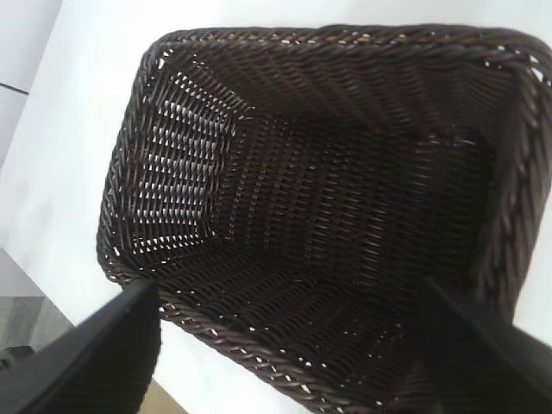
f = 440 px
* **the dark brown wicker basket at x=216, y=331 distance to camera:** 0.266 m
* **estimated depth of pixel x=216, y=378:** 0.372 m
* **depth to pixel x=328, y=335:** 0.271 m
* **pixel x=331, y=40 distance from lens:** 0.250 m
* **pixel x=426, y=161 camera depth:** 0.310 m
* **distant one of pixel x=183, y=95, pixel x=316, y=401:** pixel x=183, y=95
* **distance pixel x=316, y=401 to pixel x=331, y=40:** 0.192 m
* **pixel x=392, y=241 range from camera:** 0.310 m
